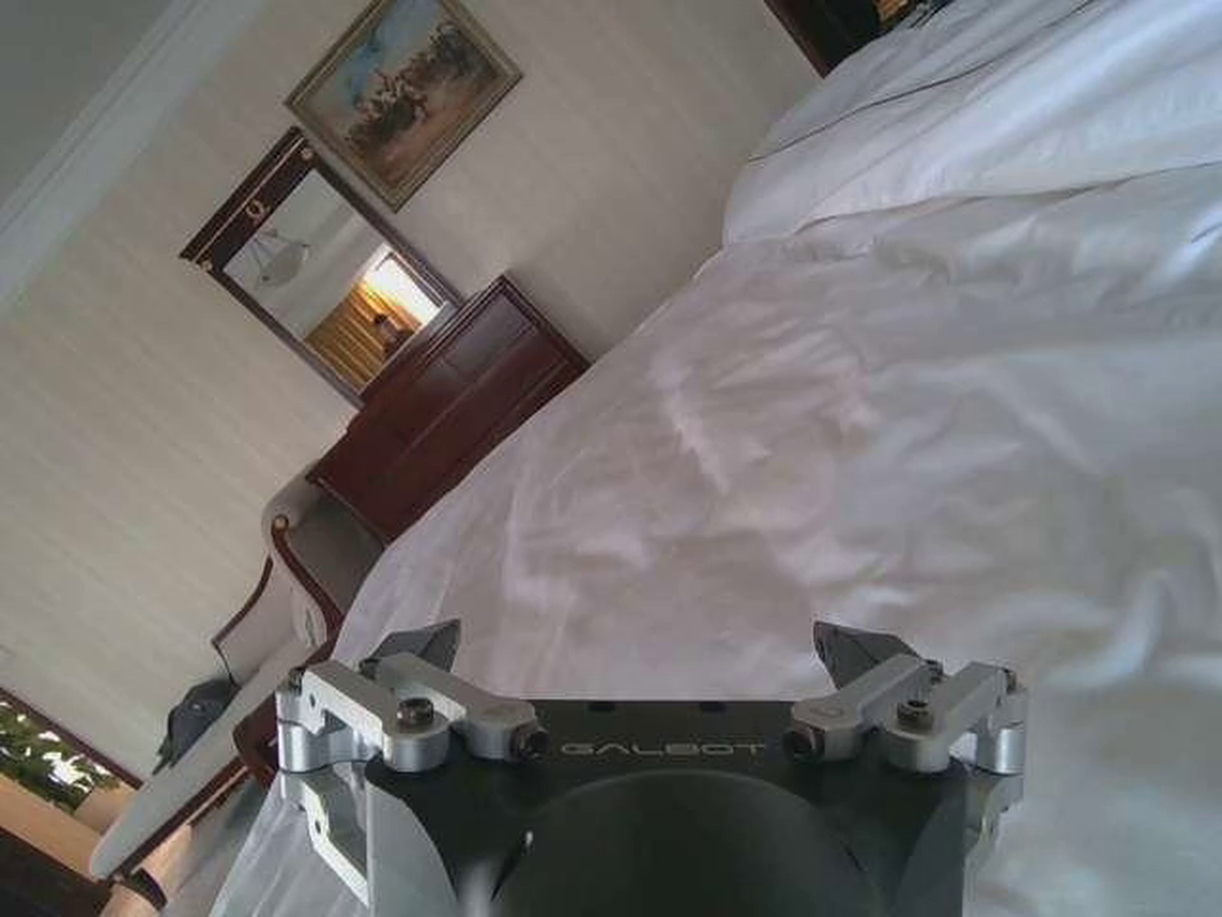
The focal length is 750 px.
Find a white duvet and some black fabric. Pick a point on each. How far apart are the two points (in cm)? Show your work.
White duvet: pixel (923, 415), depth ~ 47.5 cm
Black fabric: pixel (205, 702), depth ~ 349.0 cm
Gap in the image plane ~ 236.9 cm
Depth gap = 349.0 - 47.5 = 301.5 cm
Straight-line distance = sqrt(gap in the image plane**2 + depth gap**2) = sqrt(236.9**2 + 301.5**2) = 383.4 cm
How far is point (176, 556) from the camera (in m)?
3.59
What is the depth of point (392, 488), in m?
3.11
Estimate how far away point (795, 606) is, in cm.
44.9
